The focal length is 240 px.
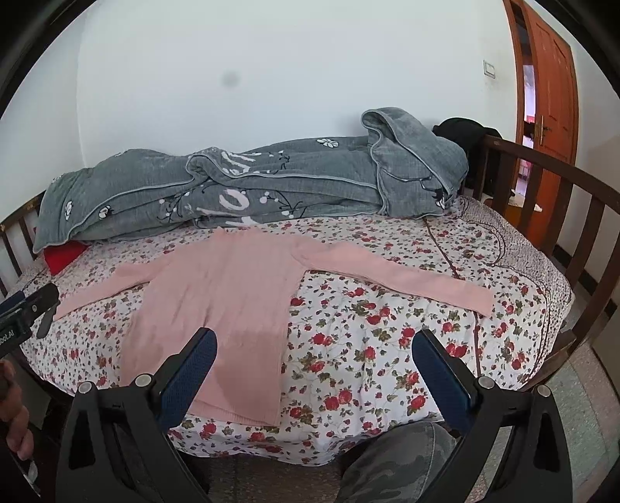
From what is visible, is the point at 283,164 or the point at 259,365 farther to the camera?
the point at 283,164

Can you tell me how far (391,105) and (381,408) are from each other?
109.8cm

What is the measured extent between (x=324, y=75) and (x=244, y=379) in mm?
1071

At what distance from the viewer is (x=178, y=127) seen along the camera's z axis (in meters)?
0.818

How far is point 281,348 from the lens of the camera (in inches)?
13.24

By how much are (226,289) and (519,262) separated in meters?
0.691

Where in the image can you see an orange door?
(550, 89)

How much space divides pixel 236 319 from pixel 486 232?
2.349 ft

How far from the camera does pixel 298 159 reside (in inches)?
29.52

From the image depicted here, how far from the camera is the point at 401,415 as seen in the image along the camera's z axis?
259mm

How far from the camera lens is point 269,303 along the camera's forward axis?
0.408 m

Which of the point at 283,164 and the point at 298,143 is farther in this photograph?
the point at 298,143

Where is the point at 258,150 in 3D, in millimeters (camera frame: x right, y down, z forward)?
(-234, -472, 898)

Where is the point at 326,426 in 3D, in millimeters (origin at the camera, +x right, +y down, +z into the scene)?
(16, 216, 262)

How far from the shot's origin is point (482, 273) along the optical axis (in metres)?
0.425

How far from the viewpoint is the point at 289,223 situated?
70.7 centimetres

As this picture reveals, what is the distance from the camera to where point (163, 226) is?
72.4 centimetres

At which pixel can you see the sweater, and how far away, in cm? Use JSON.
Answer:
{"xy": [229, 294], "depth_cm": 43.6}

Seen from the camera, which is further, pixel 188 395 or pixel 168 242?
pixel 168 242
